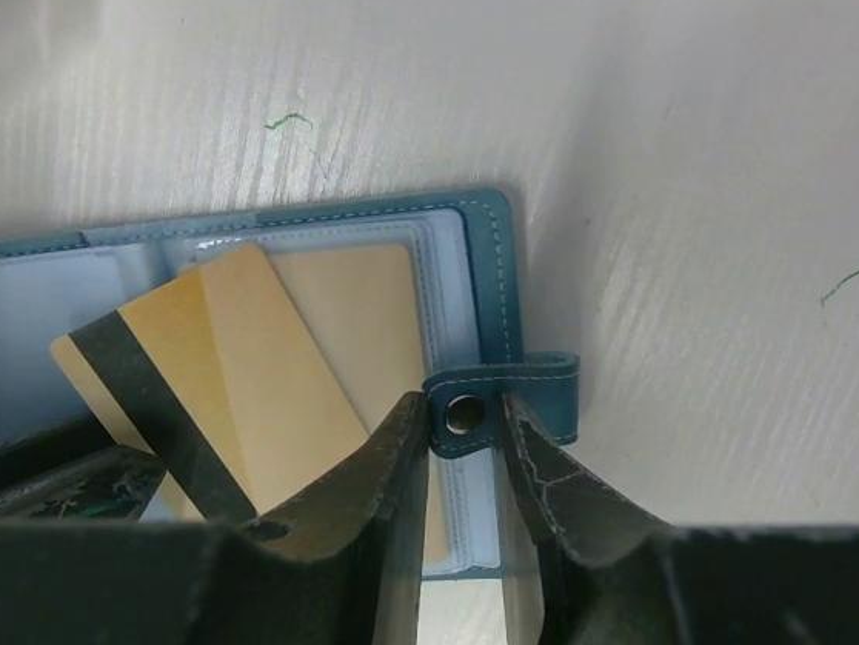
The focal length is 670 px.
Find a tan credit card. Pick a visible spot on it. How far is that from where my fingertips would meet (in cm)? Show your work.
Where the fingertips would meet: pixel (459, 403), depth: about 15.0 cm
Tan credit card: pixel (285, 345), depth: about 15.8 cm
Forward = object depth - fingertip depth = 15.8 - 15.0 = 0.8 cm
Right of the fingertips: about -4.1 cm
Down from the fingertips: about -1.3 cm
Total distance = sqrt(forward^2 + right^2 + down^2) = sqrt(0.8^2 + (-4.1)^2 + (-1.3)^2) = 4.4 cm
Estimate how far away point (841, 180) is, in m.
0.149
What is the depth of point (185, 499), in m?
0.161
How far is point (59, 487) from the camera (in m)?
0.137
